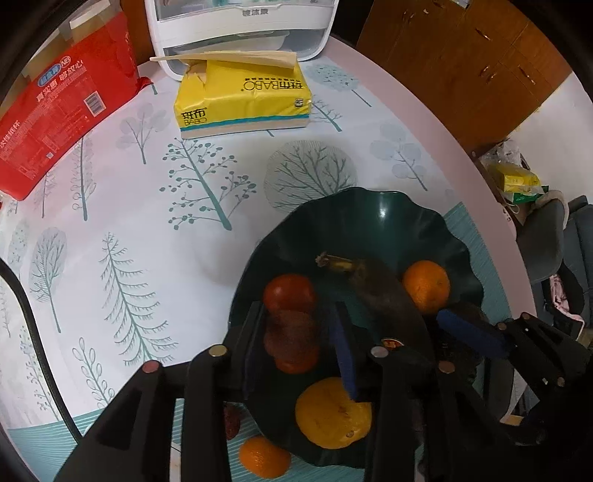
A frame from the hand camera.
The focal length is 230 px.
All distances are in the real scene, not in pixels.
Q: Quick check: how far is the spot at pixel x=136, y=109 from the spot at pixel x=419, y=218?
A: about 14 inches
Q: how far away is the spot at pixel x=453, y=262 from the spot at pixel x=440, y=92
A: about 63 inches
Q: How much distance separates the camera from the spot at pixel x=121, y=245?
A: about 6 inches
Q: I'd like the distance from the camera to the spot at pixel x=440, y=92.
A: about 40 inches
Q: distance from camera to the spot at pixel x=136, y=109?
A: about 8 inches
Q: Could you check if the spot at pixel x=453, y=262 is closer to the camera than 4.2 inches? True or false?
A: false
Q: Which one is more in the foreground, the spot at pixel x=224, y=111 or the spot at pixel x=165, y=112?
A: the spot at pixel x=224, y=111
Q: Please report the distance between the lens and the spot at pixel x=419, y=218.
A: about 7 inches
